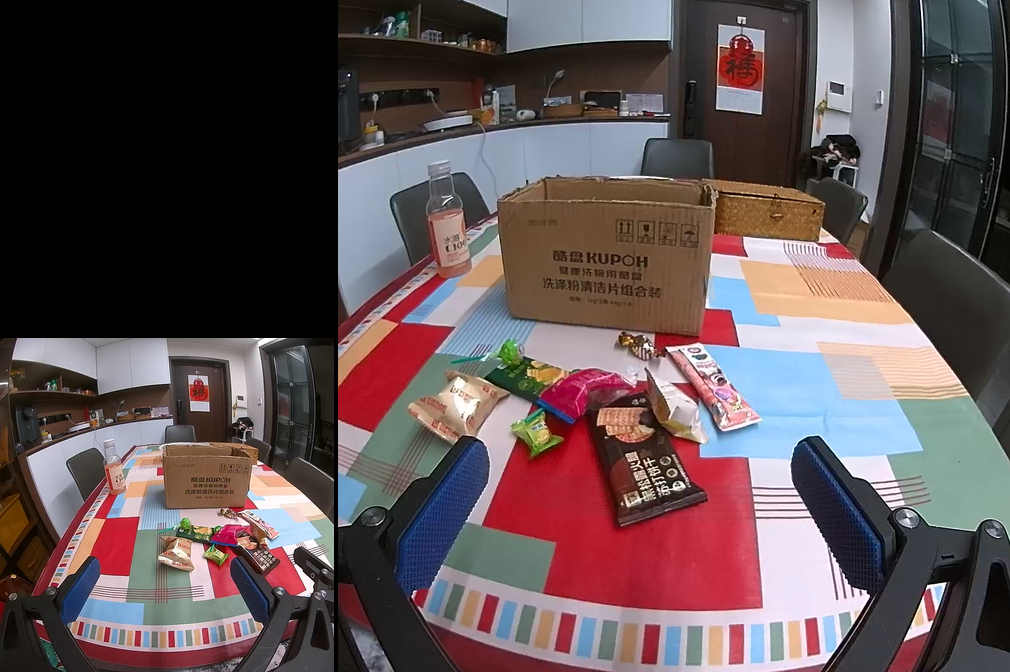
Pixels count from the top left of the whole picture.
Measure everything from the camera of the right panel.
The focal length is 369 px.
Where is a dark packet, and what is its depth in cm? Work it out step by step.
Position in the image: (645, 461)
Endpoints: (601, 468), (673, 444)
Size in pixels = √((673 − 601)² + (468 − 444)²) = 76 px
Physical size ≈ 5.6 cm
Depth = focal length × physical size ÷ size in pixels = 369 × 5.6 ÷ 76 = 27.2 cm
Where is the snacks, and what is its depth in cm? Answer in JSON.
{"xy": [576, 401], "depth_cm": 27.1}
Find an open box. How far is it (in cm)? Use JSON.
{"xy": [606, 270], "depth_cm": 38.5}
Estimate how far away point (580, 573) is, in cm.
19.2
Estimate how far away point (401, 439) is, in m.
0.27
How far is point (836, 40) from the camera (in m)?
1.67
